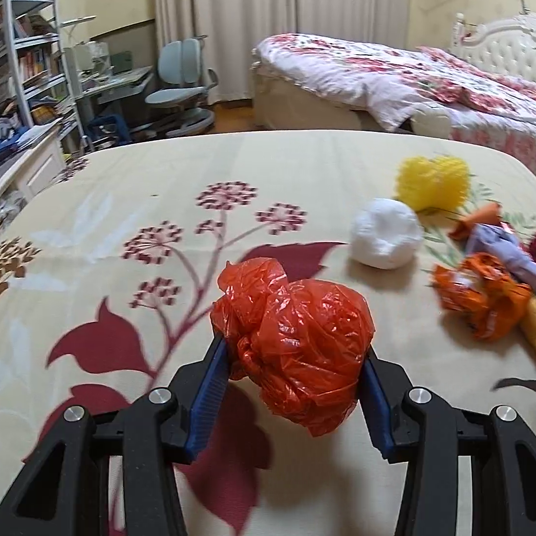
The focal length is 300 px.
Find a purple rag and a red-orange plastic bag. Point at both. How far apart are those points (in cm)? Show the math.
Purple rag: at (493, 241), depth: about 18.6 cm
Red-orange plastic bag: at (298, 337), depth: about 9.5 cm
Gap across the image: about 15.3 cm
Depth gap = 18.6 - 9.5 = 9.1 cm
Total distance = sqrt(gap across the image^2 + depth gap^2) = sqrt(15.3^2 + 9.1^2) = 17.8 cm
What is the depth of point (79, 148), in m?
1.312
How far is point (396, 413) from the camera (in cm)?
7.2
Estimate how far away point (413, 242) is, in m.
0.182
